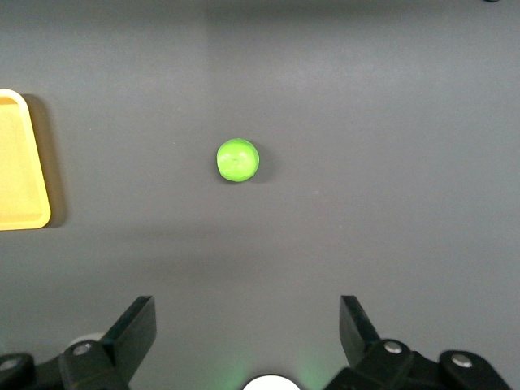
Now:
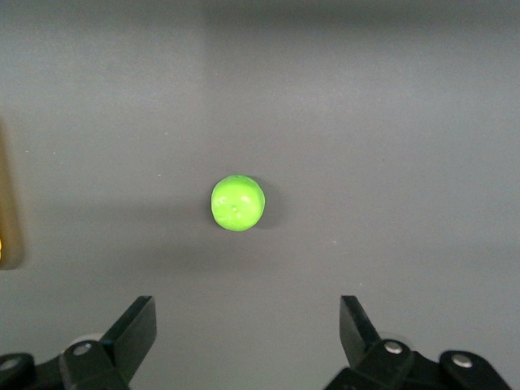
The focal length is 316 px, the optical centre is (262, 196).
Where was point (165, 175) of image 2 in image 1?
[179, 143]
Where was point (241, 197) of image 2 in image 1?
[240, 153]
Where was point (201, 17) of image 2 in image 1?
[203, 15]
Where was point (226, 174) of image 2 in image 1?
[228, 138]
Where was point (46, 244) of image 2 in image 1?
[84, 205]
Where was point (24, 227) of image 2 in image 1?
[67, 191]
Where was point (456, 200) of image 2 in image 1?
[412, 153]
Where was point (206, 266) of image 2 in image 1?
[214, 217]
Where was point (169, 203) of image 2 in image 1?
[183, 165]
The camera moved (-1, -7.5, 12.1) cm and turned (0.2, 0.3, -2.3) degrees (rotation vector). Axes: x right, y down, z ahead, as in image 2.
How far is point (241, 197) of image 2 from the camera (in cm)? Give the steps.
In image 1: (240, 153)
Lens distortion: small
Corrected for the turn = (240, 153) rotated by (-0.2, -0.3, 2.3) degrees = (240, 153)
Shift in y = 153 - 197 = -44 px
Pixels from centre = 153 - 196 = -43 px
Depth = (focal length * move down - pixels from centre * move ahead) / shift = (316 * (-7.5) - (-43) * 12.1) / (-44) = (-2370 - (-520.3)) / (-44) = -1849.7 / (-44) = 42.0 cm
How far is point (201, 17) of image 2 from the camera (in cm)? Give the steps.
In image 1: (203, 15)
Lens distortion: small
Corrected for the turn = (203, 15) rotated by (-0.2, -0.3, 2.3) degrees = (209, 14)
Shift in x = 209 - 201 = 8 px, too small to triangulate
Depth ~ 43.1 cm
